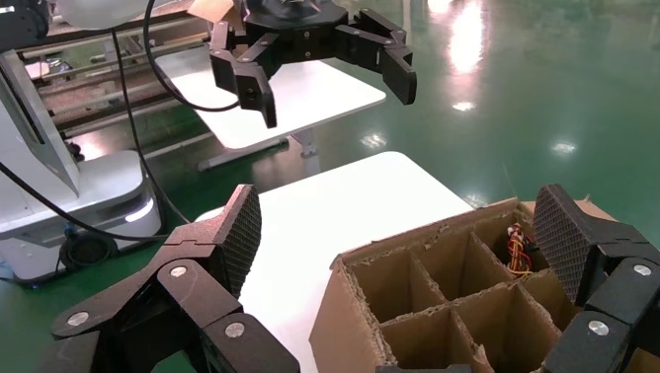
- Please report the distance between the lens and the spot at 187,155. In meters, please. Round it.
- In camera coordinates, the spot at 187,155 has a depth of 2.6 m.
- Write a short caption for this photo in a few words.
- Robot grippers near a divided cardboard box
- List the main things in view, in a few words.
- Black grippers, divided cardboard box, white tables, cables, colored wires, green floor
- Between the white side table at 321,208 and the spot at 187,155, what's the distance (meters)? Round it.
- A straight line from the white side table at 321,208 to the spot at 187,155 would be 1.8 m long.
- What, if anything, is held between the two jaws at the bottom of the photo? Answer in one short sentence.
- Nothing is held between the jaws.
- I'd like the distance from the camera to the white side table at 321,208. In meters, please. Round it.
- Relative to the camera, the white side table at 321,208 sits at a depth of 1.0 m.
